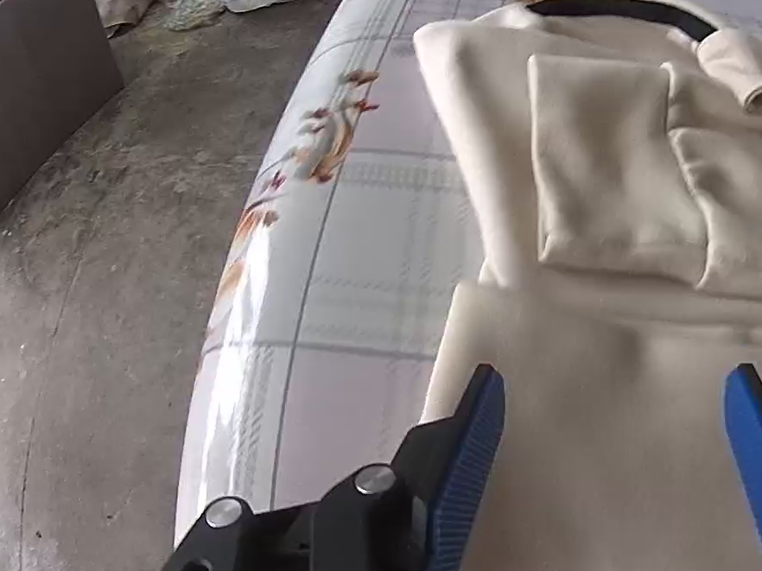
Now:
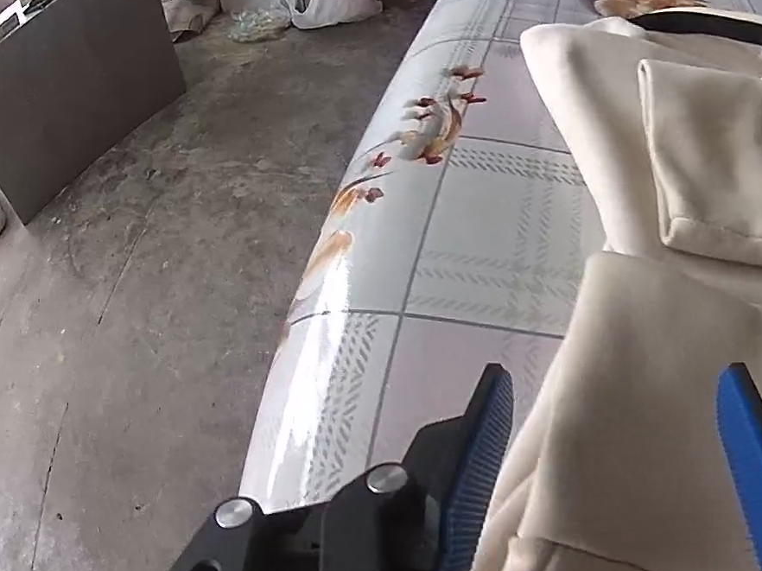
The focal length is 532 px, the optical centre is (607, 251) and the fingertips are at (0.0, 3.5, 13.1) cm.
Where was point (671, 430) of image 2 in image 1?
[542, 459]
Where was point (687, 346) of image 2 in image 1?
[555, 374]
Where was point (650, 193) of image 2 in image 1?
[530, 204]
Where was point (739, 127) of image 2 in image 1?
[632, 124]
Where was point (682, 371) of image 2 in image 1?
[550, 399]
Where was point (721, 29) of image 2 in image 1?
[628, 10]
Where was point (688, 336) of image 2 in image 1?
[555, 363]
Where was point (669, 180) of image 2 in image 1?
[548, 192]
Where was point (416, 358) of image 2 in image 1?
[309, 388]
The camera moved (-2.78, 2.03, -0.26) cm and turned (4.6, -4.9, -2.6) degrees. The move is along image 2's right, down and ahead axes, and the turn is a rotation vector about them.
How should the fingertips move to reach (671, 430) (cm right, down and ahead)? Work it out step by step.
In image 1: (542, 459)
Lens distortion: too large to triangulate
Depth by eye ≈ 14.0 cm
Right of the camera ≈ 1.8 cm
Down from the camera ≈ 4.9 cm
From the fingertips = (right, down, depth) − fingertips = (1.8, 4.9, 14.0) − (0.0, 3.5, 13.1) = (1.8, 1.4, 0.9) cm
Between the fingers? maybe
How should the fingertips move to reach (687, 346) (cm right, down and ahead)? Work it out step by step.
In image 1: (555, 374)
Lens distortion: small
Without the rotation = (555, 374) rotated by (-4.6, 4.9, 2.6) degrees = (593, 418)
Shift in x = 593 − 687 = -94 px
Pixels from centre = 593 − 607 = -14 px
Depth = (focal length × move right − pixels from centre × move ahead) / shift = (532 × (-2.78) − (-14) × (-0.26)) / (-94) = (-1478.96 − 3.64) / (-94) = -1482.6 / (-94) = 15.8 cm
Right of the camera = (x − centre x) × depth / focal length = (687 − 607) × 15.8 / 532 = 2.4 cm
Down from the camera = (y − centre y) × depth / focal length = (346 − 251) × 15.8 / 532 = 2.8 cm
From the fingertips = (right, down, depth) − fingertips = (2.4, 2.8, 15.8) − (0.0, 3.5, 13.1) = (2.4, -0.7, 2.7) cm
Between the fingers? no
